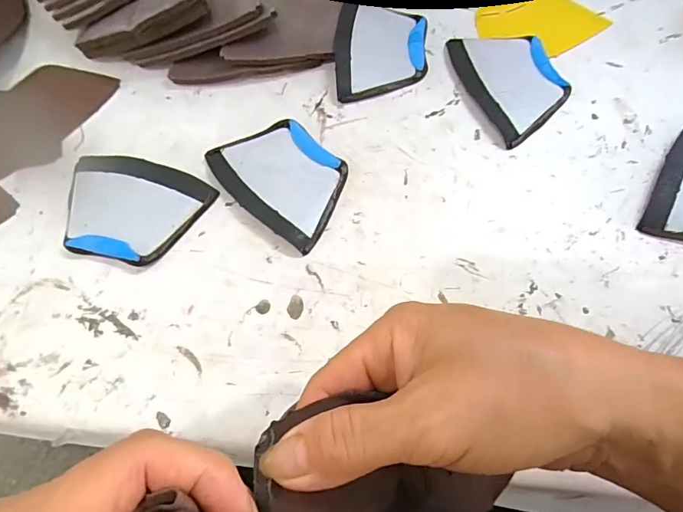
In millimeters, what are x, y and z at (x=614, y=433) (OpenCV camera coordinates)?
(84, 55, 132)

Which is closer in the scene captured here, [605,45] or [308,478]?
[308,478]

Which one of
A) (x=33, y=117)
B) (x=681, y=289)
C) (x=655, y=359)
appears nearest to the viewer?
(x=655, y=359)

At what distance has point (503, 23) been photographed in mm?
359

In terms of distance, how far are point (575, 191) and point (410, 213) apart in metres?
0.115

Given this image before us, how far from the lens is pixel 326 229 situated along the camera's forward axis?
12.25 inches

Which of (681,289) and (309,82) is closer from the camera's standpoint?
(681,289)

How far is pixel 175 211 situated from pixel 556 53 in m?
0.313

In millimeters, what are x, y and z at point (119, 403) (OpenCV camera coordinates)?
(-131, 88, 285)

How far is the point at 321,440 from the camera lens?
0.485 feet

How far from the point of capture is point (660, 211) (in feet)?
0.910

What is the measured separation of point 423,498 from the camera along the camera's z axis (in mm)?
238

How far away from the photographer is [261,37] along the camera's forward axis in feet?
1.195

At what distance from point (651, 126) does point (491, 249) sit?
6.22 inches

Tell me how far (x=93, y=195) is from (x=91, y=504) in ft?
0.836

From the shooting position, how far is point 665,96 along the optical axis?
31.8cm

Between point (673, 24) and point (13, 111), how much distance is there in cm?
53.6

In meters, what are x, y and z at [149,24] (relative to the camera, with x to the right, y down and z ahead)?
(-0.140, -0.170, 0.347)

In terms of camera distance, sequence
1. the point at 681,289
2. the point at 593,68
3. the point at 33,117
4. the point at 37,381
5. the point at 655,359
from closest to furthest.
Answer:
the point at 655,359 → the point at 681,289 → the point at 37,381 → the point at 593,68 → the point at 33,117

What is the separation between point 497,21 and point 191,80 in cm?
25.3

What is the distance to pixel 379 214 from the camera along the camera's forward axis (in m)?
0.311

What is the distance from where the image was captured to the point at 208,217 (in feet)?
1.069

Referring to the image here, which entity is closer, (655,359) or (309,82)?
(655,359)
